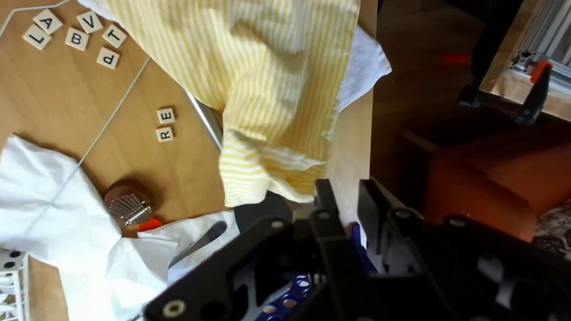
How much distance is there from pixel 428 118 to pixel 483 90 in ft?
3.181

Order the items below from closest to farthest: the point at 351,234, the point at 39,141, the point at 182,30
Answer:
the point at 182,30, the point at 39,141, the point at 351,234

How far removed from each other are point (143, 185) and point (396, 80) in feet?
4.008

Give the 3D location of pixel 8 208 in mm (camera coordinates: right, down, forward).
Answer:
(-330, 54, 387)

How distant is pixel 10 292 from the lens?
40.9 centimetres

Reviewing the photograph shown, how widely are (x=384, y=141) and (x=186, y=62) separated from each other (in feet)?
4.249

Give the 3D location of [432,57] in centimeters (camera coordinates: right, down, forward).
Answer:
(61.8, -45.2, 140.2)

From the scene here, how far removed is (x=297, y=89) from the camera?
0.359m

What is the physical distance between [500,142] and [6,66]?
59.95 inches

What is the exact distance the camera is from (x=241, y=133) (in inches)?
13.20

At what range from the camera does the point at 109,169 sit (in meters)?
0.415

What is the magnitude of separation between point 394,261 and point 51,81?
0.398m

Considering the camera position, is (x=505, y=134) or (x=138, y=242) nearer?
(x=138, y=242)

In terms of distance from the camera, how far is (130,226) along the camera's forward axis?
0.450m

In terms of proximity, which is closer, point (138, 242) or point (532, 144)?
point (138, 242)

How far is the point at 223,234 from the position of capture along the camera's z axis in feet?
1.678

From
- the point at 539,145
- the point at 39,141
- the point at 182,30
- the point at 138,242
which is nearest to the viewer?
the point at 182,30

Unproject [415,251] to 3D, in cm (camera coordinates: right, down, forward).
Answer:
(3.8, 2.7, 9.8)

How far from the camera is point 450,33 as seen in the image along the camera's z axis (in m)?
1.381

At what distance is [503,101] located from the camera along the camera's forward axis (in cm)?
65.5

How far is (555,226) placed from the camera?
1.383 meters

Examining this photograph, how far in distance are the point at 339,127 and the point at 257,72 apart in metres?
0.210
